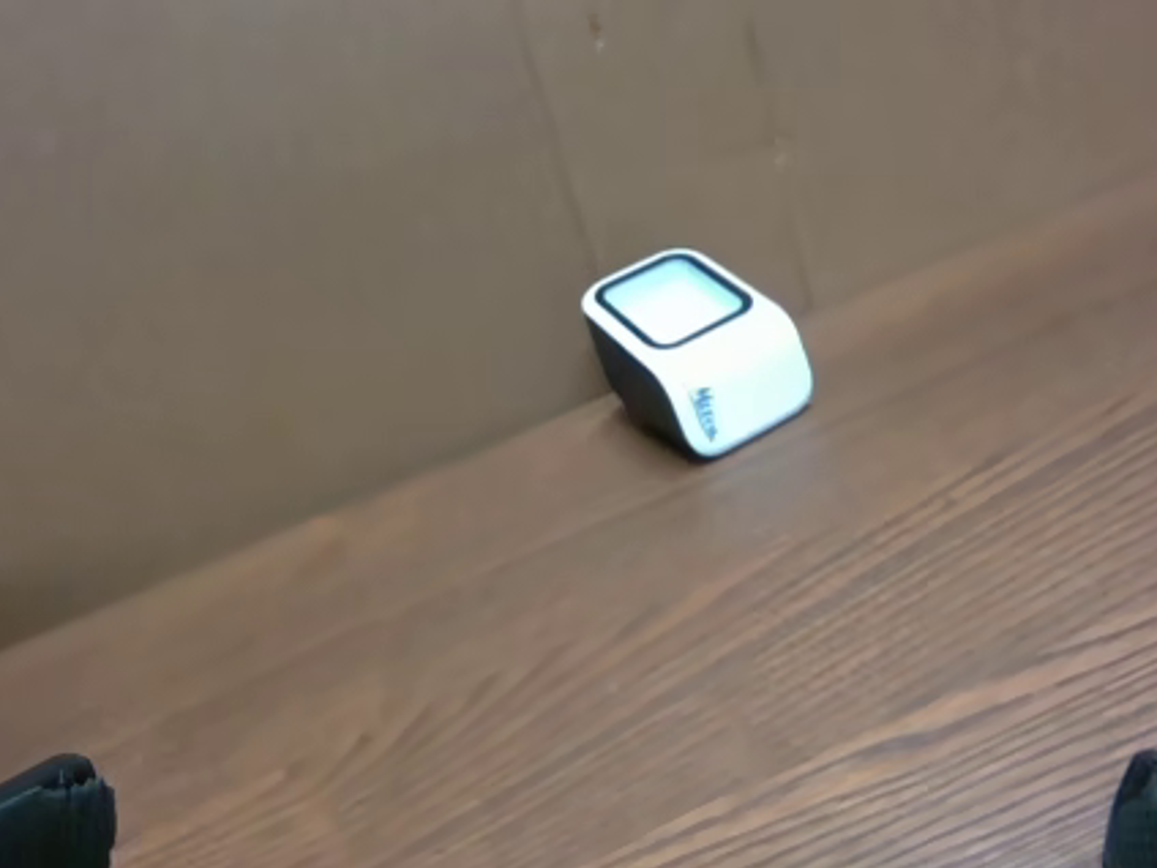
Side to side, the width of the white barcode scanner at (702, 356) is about 4 in.
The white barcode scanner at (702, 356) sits 19 in from the camera.
